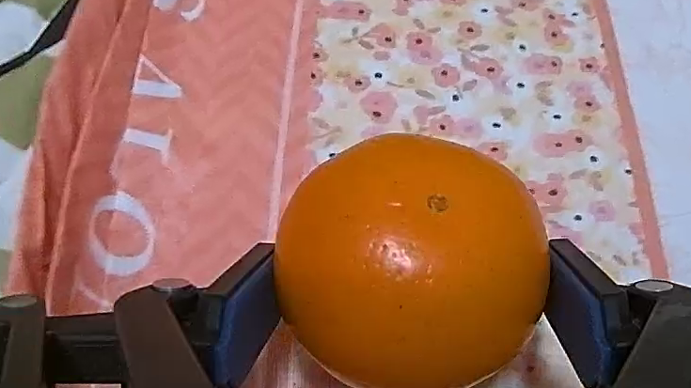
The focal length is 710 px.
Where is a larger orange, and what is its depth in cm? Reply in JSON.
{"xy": [412, 258], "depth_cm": 12.2}
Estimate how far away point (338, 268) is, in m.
0.12
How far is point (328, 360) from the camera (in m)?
0.13
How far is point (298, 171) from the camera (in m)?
0.21
